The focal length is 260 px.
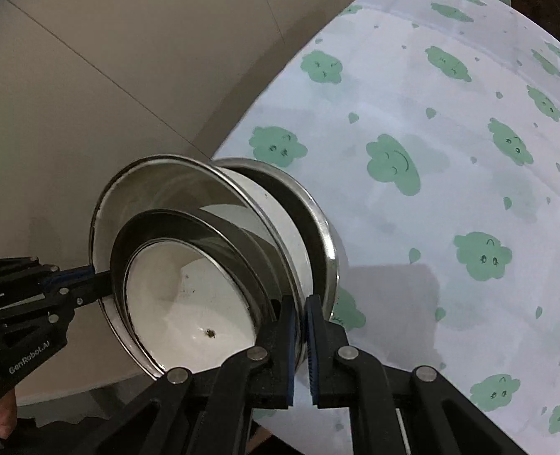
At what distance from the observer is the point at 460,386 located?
16.0 cm

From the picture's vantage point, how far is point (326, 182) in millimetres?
237

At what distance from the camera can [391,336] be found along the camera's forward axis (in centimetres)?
19.3

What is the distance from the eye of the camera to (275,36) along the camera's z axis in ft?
1.784

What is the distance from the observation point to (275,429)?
191 mm

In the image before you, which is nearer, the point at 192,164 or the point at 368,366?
the point at 368,366

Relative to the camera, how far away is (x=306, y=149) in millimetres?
249

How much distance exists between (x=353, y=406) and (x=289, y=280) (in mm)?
64

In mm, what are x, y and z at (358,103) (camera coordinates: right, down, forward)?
(82, -134, 242)

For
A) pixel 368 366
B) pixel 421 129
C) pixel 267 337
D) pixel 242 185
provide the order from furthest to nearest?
pixel 421 129 → pixel 242 185 → pixel 267 337 → pixel 368 366

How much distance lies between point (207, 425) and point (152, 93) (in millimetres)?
509

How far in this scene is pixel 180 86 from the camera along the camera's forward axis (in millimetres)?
431

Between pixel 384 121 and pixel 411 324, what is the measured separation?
199 millimetres

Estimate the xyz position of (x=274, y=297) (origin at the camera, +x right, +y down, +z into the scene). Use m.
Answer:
(-0.003, 0.034, 0.120)

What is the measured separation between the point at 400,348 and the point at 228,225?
18.1cm

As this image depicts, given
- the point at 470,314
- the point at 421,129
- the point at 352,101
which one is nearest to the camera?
the point at 470,314

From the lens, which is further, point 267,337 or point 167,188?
point 167,188

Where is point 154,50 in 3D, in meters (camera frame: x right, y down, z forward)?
(-0.230, -0.317, 0.333)

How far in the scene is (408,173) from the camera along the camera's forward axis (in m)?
0.215

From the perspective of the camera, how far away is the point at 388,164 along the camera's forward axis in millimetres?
222

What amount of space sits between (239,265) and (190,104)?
0.489 meters

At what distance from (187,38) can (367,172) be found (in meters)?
0.436
